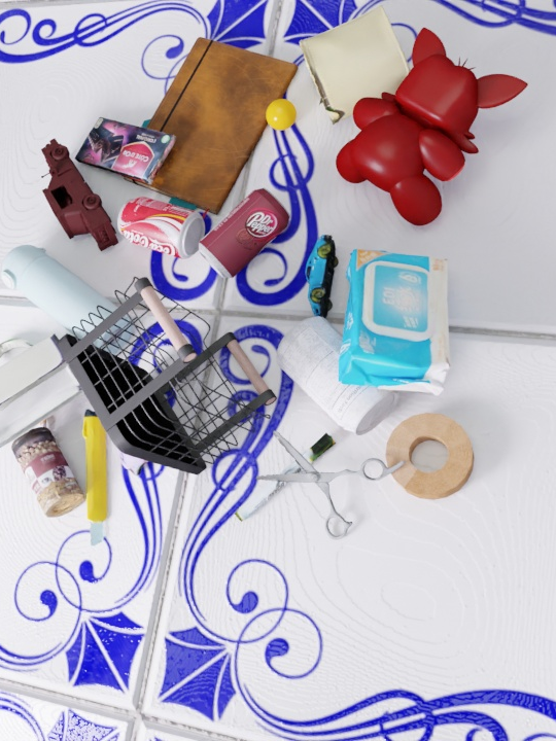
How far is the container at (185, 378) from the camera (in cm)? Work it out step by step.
Edges: (96, 326), (206, 465)
Physical span ≈ 20.4 cm
Span in pixels = √((206 − 96)² + (465 − 326)²) = 177 px
Focal length ≈ 940 px
Distance = focal length × physical span ÷ span in pixels = 940 × 20.4 ÷ 177 = 108.3 cm
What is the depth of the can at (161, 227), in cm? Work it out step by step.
Edges: (120, 212), (205, 235)
Physical span ≈ 11.6 cm
Span in pixels = √((205 − 120)² + (235 − 212)²) = 88 px
Distance = focal length × physical span ÷ span in pixels = 940 × 11.6 ÷ 88 = 123.9 cm
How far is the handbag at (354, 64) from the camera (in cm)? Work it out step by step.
Edges: (315, 83), (400, 43)
Physical span ≈ 12.0 cm
Span in pixels = √((400 − 315)² + (83 − 43)²) = 94 px
Distance = focal length × physical span ÷ span in pixels = 940 × 12.0 ÷ 94 = 120.0 cm
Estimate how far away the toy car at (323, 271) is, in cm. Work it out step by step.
Edges: (326, 235), (315, 315)
Physical span ≈ 10.0 cm
Span in pixels = √((326 − 315)² + (315 − 235)²) = 81 px
Distance = focal length × physical span ÷ span in pixels = 940 × 10.0 ÷ 81 = 116.0 cm
